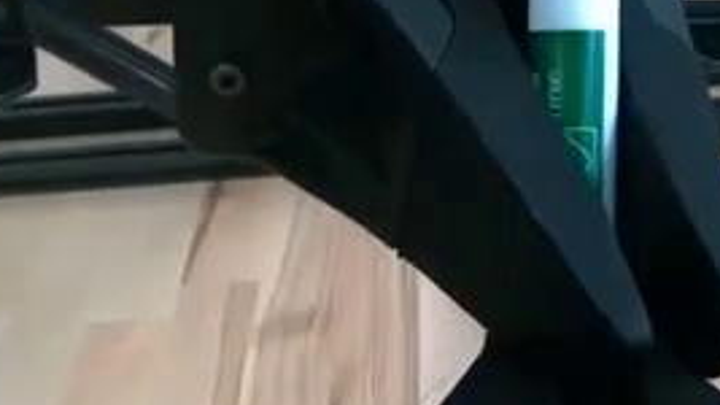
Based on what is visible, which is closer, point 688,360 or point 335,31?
point 688,360

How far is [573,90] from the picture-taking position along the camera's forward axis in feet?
0.313

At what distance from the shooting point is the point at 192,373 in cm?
45.3

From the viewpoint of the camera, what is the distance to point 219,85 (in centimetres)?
12.6

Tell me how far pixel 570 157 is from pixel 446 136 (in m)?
0.014

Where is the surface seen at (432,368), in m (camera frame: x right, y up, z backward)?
(0.037, -0.082, -0.430)

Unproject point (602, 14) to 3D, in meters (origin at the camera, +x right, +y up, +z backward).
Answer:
(0.027, 0.021, -0.095)

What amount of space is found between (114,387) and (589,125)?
400 mm

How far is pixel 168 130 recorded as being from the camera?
1.926 feet

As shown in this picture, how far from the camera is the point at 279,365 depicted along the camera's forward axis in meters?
0.446

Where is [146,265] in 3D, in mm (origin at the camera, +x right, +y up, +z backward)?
(-116, -36, -513)

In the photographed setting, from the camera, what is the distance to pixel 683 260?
0.292 feet

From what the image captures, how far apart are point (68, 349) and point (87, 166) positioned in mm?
135

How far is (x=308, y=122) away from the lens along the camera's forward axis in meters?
0.125

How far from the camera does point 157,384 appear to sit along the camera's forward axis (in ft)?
1.481

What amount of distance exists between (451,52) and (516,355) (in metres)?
0.034

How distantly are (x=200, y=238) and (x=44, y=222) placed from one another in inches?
3.99

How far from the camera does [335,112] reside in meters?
0.120

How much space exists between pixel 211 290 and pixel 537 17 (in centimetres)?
41.3

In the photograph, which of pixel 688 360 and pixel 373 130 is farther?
pixel 373 130
